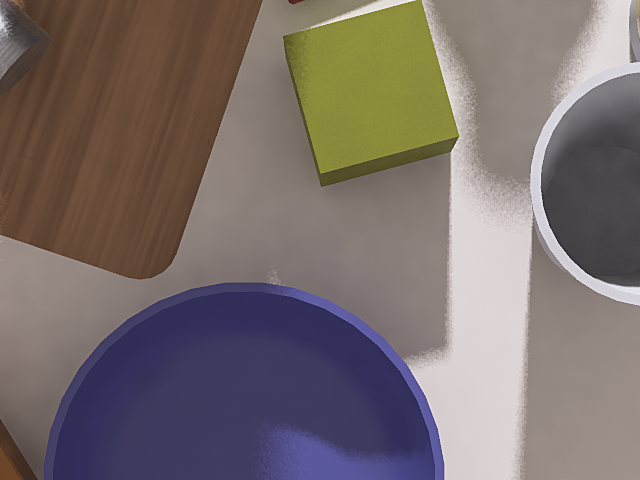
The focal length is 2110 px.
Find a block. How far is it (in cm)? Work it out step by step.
Position in the image: (371, 92)
Opposite edges: (301, 111), (441, 73)
Span in pixels = sqrt((441 - 301)^2 + (111 - 73)^2) = 145 px
Physical span: about 4.5 cm
Depth = focal length * physical span / span in pixels = 2110 * 4.5 / 145 = 65.5 cm
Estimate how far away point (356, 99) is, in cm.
66.0
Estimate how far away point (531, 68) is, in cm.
70.6
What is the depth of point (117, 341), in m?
0.67
